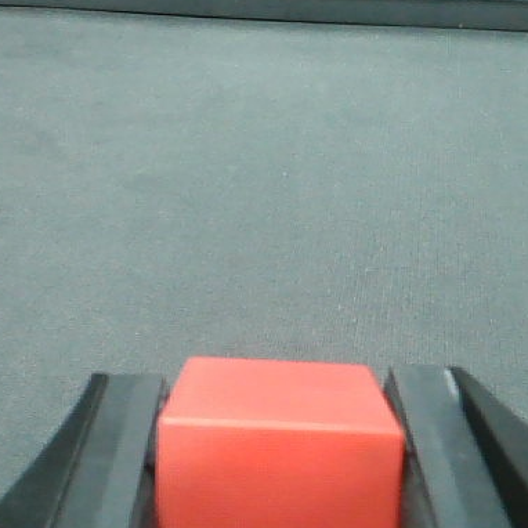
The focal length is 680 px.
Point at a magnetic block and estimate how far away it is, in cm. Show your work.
Location: (282, 452)
Edge pixels: (156, 471), (401, 471)
Apparent span = 401 - 156 = 245 px
Real span ~ 3.5 cm
Distance = focal length * real span / apparent span = 680 * 3.5 / 245 = 9.7 cm
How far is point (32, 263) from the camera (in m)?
0.525
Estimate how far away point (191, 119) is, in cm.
72.1
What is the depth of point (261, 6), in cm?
95.4
